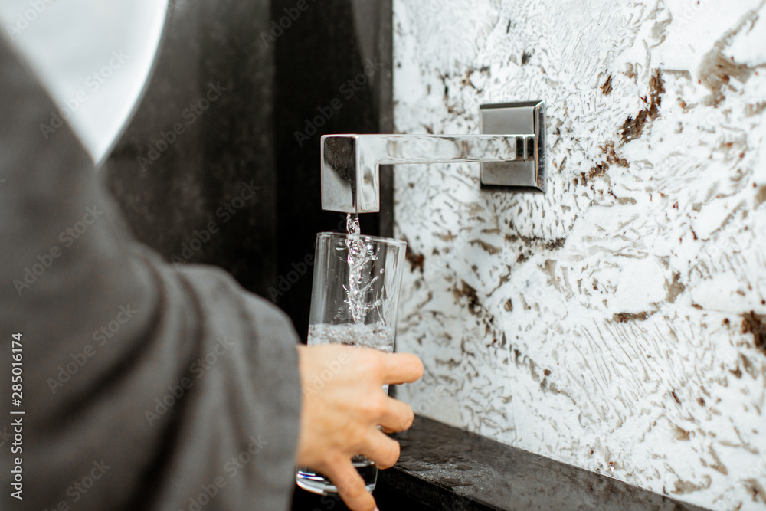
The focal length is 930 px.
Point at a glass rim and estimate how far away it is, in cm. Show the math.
Location: (363, 237)
Edges: (316, 234), (406, 243)
Size in the image = √((406 - 316)² + (243 - 234)²) = 90 px
Actual size ≈ 6.0 cm
Depth = focal length · actual size / size in the image = 930 · 6.0 / 90 = 62.0 cm
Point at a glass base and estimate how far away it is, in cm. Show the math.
Location: (328, 486)
Edges: (296, 483), (377, 471)
Size in the image = √((377 - 296)² + (483 - 471)²) = 82 px
Actual size ≈ 5.4 cm
Depth = focal length · actual size / size in the image = 930 · 5.4 / 82 = 61.2 cm
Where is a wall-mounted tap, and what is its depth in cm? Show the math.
Location: (489, 149)
Edges: (322, 175), (544, 139)
Size in the image = √((544 - 322)² + (175 - 139)²) = 225 px
Actual size ≈ 14.8 cm
Depth = focal length · actual size / size in the image = 930 · 14.8 / 225 = 61.2 cm
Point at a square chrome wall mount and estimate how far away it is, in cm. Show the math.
Location: (525, 148)
Edges: (515, 103), (518, 191)
Size in the image = √((518 - 515)² + (191 - 103)²) = 88 px
Actual size ≈ 6.2 cm
Depth = focal length · actual size / size in the image = 930 · 6.2 / 88 = 65.5 cm
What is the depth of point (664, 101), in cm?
57.5
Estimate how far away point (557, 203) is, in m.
0.641
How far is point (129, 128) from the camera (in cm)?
74.3
